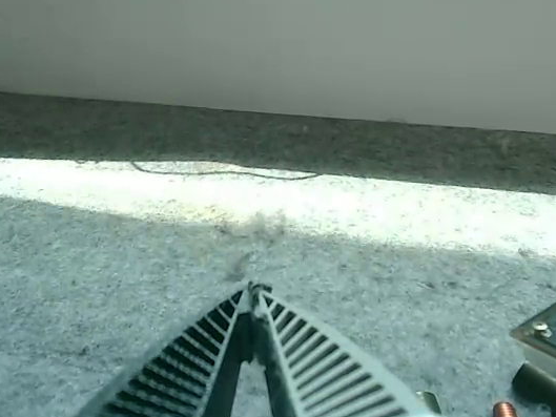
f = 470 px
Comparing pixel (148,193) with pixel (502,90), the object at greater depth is pixel (502,90).
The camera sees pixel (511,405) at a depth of 219 mm.
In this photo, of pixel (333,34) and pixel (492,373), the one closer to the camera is pixel (492,373).
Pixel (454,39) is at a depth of 408 mm.
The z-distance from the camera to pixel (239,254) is 308 mm.
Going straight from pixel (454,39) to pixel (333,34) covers 103 mm.
